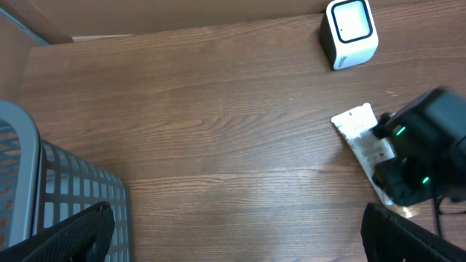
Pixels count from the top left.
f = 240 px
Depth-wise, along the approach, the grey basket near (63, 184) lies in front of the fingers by 15.8 cm.
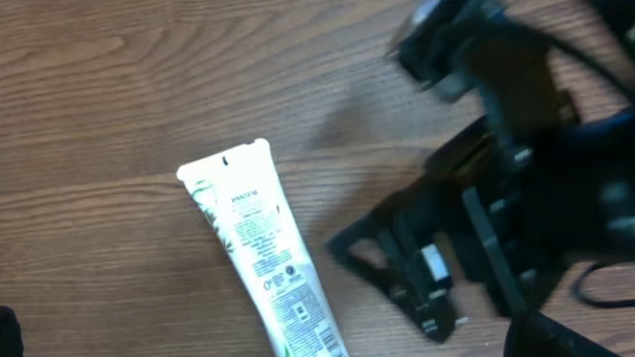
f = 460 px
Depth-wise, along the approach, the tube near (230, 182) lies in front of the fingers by 23.6 cm.
